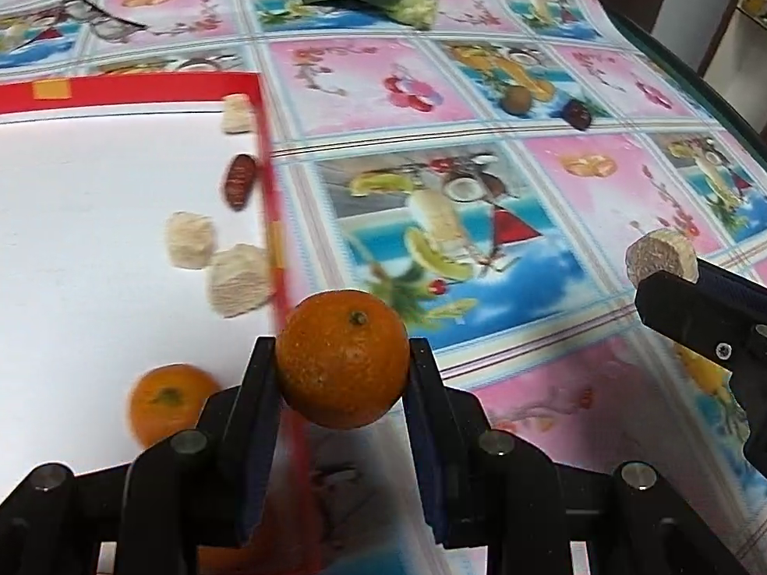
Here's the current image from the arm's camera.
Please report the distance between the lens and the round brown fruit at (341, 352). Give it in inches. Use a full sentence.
The distance from the camera to the round brown fruit at (341, 352) is 3.9 inches.
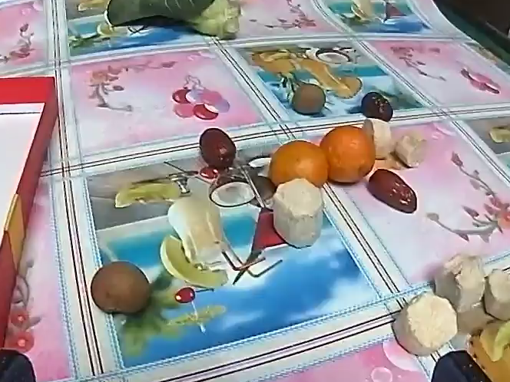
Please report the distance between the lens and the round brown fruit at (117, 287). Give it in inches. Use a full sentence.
The distance from the camera to the round brown fruit at (117, 287) is 7.2 inches.
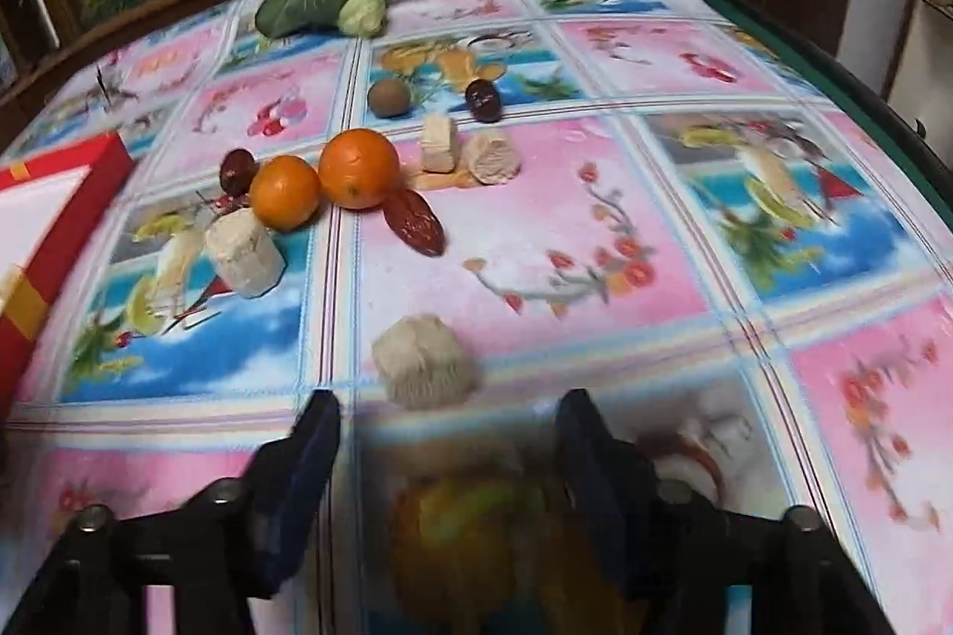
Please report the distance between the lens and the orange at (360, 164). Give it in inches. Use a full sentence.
The distance from the camera to the orange at (360, 164) is 6.6 inches.
